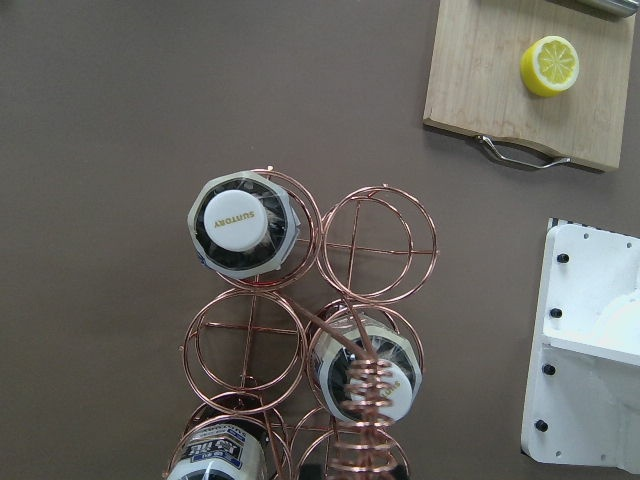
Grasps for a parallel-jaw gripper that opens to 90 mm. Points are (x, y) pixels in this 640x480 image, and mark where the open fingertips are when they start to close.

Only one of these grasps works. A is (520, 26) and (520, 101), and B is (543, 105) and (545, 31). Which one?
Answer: B

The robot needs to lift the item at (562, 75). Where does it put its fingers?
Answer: [[528, 35], [562, 102]]

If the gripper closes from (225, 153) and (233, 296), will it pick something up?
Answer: Yes

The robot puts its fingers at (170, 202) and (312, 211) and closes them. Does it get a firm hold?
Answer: Yes

